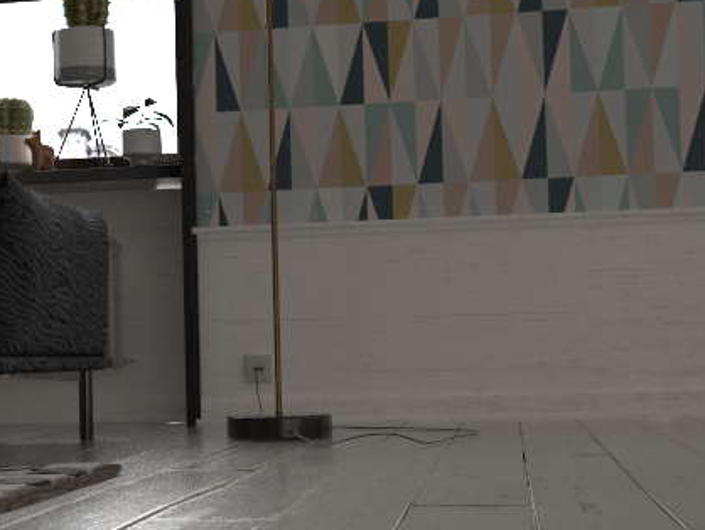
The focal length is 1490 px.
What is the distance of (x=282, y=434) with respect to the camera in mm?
3530

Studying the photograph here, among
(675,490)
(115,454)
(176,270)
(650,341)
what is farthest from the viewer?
(176,270)

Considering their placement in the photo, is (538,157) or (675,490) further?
(538,157)

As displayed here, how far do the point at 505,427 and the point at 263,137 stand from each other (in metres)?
1.19

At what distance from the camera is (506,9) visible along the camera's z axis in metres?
4.46

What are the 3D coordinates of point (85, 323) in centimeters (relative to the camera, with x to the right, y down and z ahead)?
(-61, 13, 339)

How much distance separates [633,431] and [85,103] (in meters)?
33.9

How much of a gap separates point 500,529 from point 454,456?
119 centimetres

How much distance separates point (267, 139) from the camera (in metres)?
4.52

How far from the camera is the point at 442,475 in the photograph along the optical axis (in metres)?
2.45

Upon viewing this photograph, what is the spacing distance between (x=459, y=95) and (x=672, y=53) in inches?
24.1

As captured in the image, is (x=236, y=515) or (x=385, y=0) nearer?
(x=236, y=515)

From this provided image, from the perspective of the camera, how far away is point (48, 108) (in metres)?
36.6

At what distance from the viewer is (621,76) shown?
442 cm

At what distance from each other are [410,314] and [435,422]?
336 mm

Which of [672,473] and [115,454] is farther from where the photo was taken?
[115,454]

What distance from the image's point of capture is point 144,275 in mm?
4819

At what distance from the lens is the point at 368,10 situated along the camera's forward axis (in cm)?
451

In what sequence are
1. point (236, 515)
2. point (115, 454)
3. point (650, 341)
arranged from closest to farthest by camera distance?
1. point (236, 515)
2. point (115, 454)
3. point (650, 341)

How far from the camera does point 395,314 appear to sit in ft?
14.6

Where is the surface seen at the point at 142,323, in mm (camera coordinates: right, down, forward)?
(-682, 189, 4807)

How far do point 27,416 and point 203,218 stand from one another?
93 centimetres

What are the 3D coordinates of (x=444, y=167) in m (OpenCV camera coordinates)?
(0.27, -0.29, 4.46)
